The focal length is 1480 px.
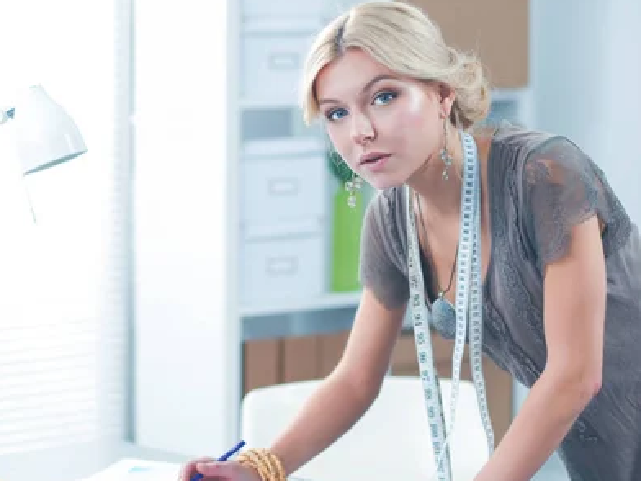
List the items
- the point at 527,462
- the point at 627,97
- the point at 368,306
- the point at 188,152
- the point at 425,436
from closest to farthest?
the point at 527,462 < the point at 368,306 < the point at 425,436 < the point at 188,152 < the point at 627,97

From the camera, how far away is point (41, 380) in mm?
3729

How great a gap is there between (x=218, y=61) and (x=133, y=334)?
32.8 inches

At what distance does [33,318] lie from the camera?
3691 mm

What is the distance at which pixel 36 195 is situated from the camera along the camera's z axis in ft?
12.2

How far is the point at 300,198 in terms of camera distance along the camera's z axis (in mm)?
3646

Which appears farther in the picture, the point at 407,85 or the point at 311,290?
the point at 311,290

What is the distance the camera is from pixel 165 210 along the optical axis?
3.73 meters

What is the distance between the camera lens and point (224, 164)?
3518 millimetres

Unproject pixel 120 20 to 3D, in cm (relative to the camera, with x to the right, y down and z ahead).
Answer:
(-51, -56, 382)

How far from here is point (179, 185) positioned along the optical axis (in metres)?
3.68

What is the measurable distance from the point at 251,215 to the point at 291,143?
0.20m

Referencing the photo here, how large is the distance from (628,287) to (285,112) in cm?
195

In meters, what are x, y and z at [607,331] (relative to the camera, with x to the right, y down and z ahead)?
(0.41, 0.13, 2.10)

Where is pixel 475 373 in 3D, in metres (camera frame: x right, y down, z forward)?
(0.22, 0.19, 2.11)

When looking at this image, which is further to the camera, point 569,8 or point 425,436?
point 569,8

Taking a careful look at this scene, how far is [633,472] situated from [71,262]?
6.36 feet

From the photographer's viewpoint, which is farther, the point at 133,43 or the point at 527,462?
the point at 133,43

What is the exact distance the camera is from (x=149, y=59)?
12.3 feet

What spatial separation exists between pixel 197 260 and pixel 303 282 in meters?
0.27

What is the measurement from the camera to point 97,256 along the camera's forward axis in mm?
3808

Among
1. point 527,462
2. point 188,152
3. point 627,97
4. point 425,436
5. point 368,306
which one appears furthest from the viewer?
point 627,97

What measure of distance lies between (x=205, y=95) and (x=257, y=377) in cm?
70
